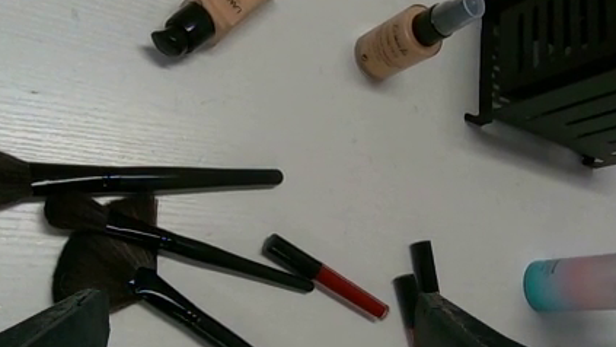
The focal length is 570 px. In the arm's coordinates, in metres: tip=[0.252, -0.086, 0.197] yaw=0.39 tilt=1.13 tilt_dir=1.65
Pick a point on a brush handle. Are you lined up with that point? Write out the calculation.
Brush handle: at (149, 286)
Spot straight below the gripper: (83, 316)
Error right in the picture ≈ 0.032 m
Error up in the picture ≈ 0.016 m
Picture right, in the arm's axes = (cos(yaw), sin(yaw)) = (cos(0.39), sin(0.39)) = (0.925, 0.380)
Picture up, in the arm's axes = (-sin(yaw), cos(yaw)) = (-0.380, 0.925)
Move = error right * picture right + error up * picture up = 0.032 * (0.925, 0.380) + 0.016 * (-0.380, 0.925) = (0.024, 0.027) m
Goal = tip + move = (0.252, -0.086) + (0.024, 0.027) = (0.276, -0.059) m
Distance to move = sqrt(0.024^2 + 0.027^2) = 0.036 m
Lined up (within 0.02 m)? 0.036 >= 0.02, so no
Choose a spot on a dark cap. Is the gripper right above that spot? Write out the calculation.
Dark cap: at (191, 26)
Spot straight below the gripper: (83, 316)
Error right in the picture ≈ 0.044 m
Error up in the picture ≈ 0.162 m
Picture right, in the arm's axes = (cos(yaw), sin(yaw)) = (cos(0.39), sin(0.39)) = (0.925, 0.380)
Picture up, in the arm's axes = (-sin(yaw), cos(yaw)) = (-0.380, 0.925)
Move = error right * picture right + error up * picture up = 0.044 * (0.925, 0.380) + 0.162 * (-0.380, 0.925) = (-0.021, 0.167) m
Goal = tip + move = (0.252, -0.086) + (-0.021, 0.167) = (0.231, 0.081) m
Distance to move = sqrt((-0.021)^2 + 0.167^2) = 0.168 m
Lined up (within 0.02 m)? 0.168 >= 0.02, so no
